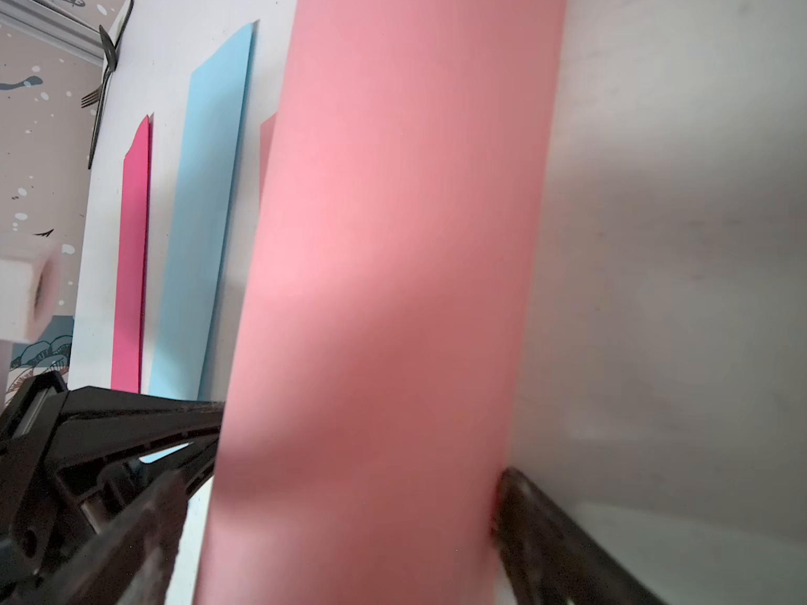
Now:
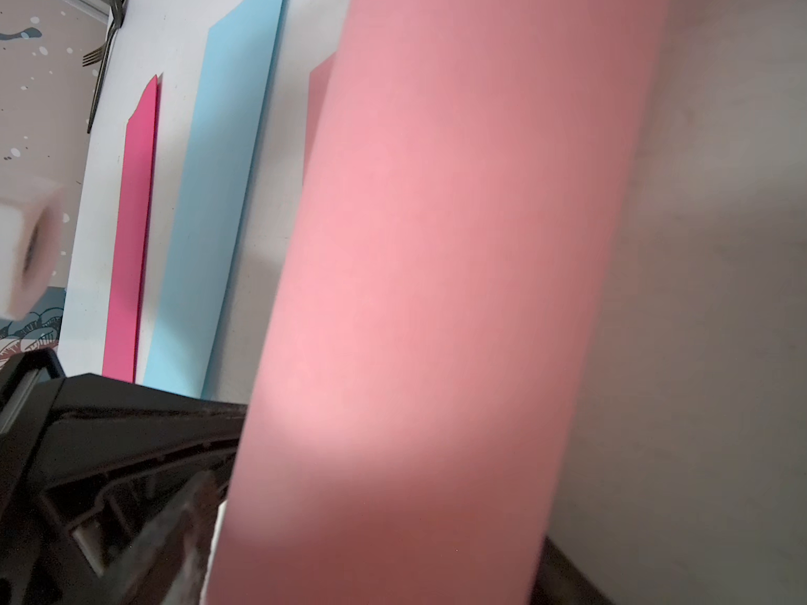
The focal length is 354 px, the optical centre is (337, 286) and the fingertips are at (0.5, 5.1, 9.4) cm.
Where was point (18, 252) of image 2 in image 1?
[30, 293]
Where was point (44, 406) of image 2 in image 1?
[54, 412]
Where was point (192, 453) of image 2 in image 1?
[172, 441]
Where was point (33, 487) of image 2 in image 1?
[48, 469]
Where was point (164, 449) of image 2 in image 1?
[150, 438]
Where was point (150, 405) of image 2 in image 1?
[138, 406]
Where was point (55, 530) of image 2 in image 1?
[67, 502]
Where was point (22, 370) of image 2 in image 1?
[34, 390]
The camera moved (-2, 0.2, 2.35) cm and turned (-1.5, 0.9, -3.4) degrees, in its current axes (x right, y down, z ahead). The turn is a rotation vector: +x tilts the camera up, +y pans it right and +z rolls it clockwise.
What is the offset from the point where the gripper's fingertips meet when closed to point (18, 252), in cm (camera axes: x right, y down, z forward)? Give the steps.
In image 1: (30, 293)
Lens distortion: small, but non-square pixels can throw off triangulation
Depth ≈ 7.9 cm
Right of the camera = (x − centre x) × depth ÷ focal length = (18 − 337) × 7.9 ÷ 354 = -7.1 cm
Down from the camera = (y − centre y) × depth ÷ focal length = (252 − 286) × 7.9 ÷ 354 = -0.8 cm
Offset = (right, down, depth) − fingertips = (-7.1, -0.8, 7.9) − (0.5, 5.1, 9.4) = (-7.6, -5.9, -1.5) cm
Would the fingertips close on that exact spot? no
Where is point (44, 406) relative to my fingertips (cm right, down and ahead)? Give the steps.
In image 1: (54, 412)
Lens distortion: small, but non-square pixels can throw off triangulation
Depth ≈ 11.7 cm
Right of the camera ≈ -9.7 cm
Down from the camera ≈ 3.7 cm
Offset = (right, down, depth) − fingertips = (-9.7, 3.7, 11.7) − (0.5, 5.1, 9.4) = (-10.2, -1.4, 2.3) cm
Would the fingertips close on that exact spot? no
